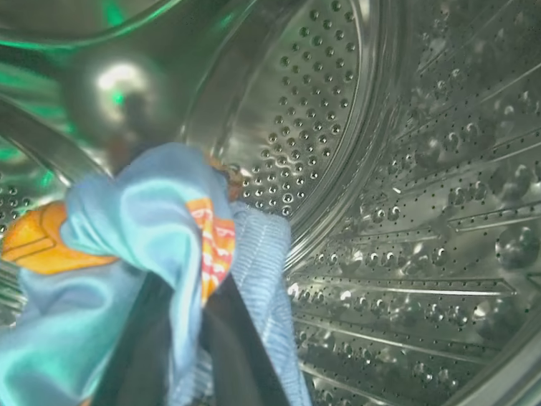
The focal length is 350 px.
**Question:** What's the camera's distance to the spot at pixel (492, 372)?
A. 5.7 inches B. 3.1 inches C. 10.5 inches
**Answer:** A.

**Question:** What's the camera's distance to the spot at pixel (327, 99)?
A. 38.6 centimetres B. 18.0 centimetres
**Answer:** A.

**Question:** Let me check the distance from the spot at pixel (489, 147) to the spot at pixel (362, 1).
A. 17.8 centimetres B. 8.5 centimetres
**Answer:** A.

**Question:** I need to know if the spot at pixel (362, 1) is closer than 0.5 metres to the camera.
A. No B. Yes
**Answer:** B.

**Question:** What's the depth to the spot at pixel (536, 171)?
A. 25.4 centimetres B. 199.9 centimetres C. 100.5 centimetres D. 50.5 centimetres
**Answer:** A.

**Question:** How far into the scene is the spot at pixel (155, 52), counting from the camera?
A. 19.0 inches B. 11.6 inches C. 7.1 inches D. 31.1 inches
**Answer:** B.

